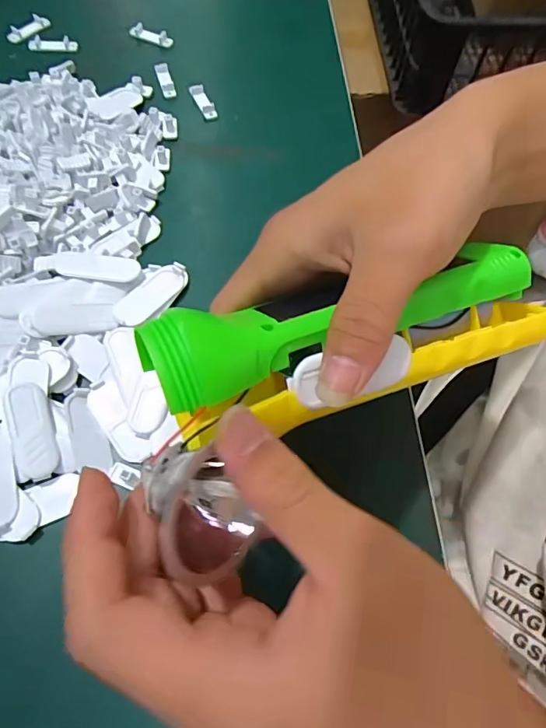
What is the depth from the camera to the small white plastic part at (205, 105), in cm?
36.8
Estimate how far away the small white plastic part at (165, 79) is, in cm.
37.5
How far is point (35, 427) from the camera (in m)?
0.240
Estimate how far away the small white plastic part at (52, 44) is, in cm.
38.9
